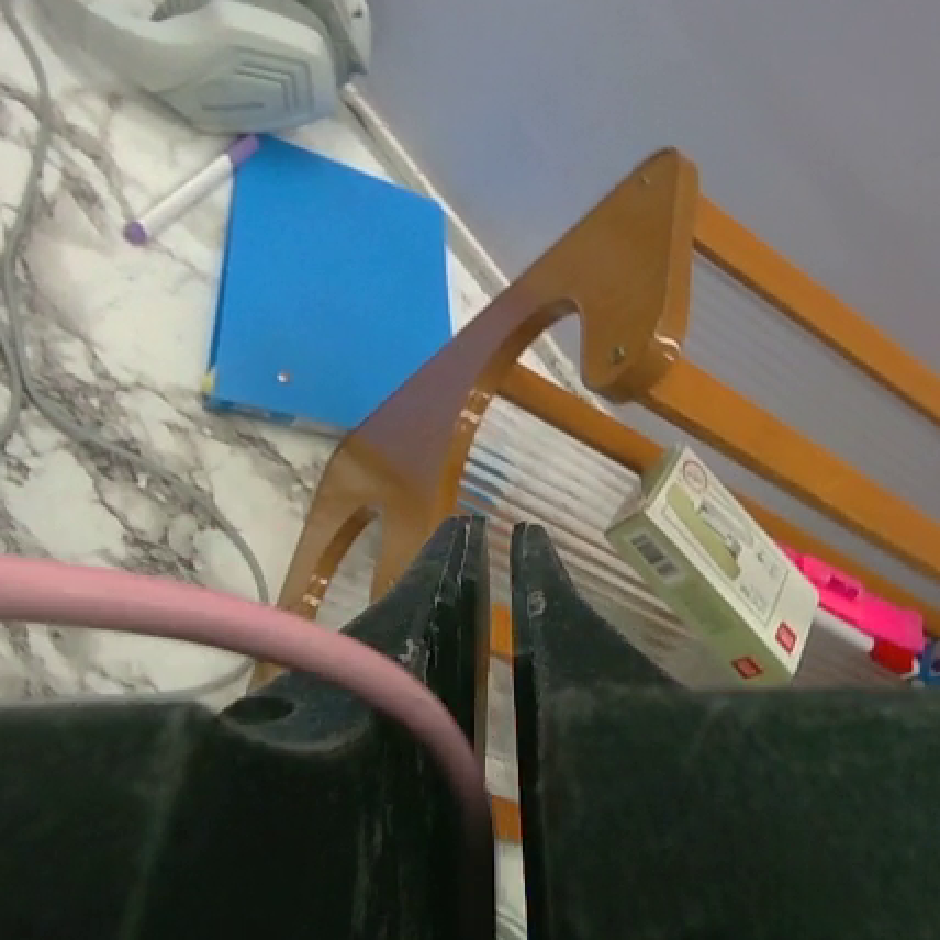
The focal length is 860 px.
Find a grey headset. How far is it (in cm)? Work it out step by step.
Pixel: (251, 51)
Edge pixels: (47, 16), (367, 16)
Apparent size = 367 - 47 = 320 px
Physical size ≈ 19.9 cm
Distance = focal length * physical size / apparent size = 860 * 19.9 / 320 = 53.5 cm
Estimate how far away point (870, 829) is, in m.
0.030
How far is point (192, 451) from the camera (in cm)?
48.3
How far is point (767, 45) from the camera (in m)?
0.492
